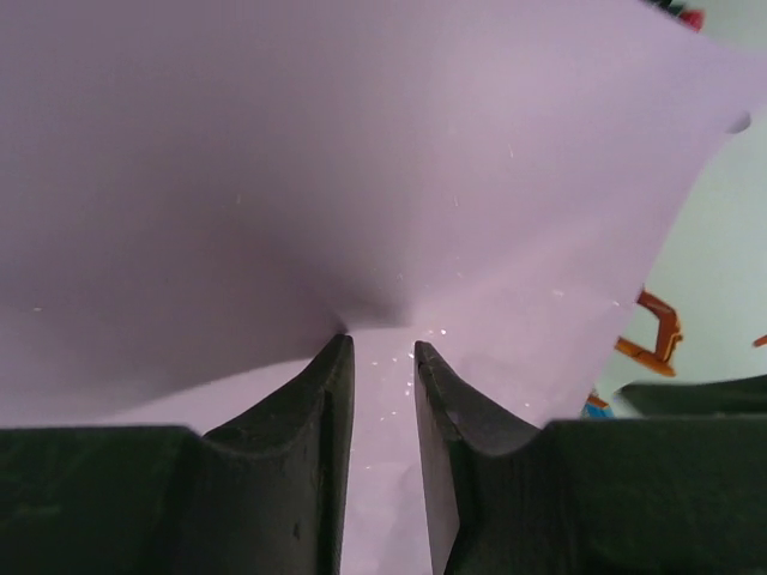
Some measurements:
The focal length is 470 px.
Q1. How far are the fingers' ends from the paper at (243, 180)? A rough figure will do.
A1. Around 0.07 metres to the paper at (243, 180).

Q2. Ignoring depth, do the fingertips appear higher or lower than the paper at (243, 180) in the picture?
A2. The fingertips are lower in the picture.

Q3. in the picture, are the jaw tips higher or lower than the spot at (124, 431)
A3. The jaw tips are higher in the picture.

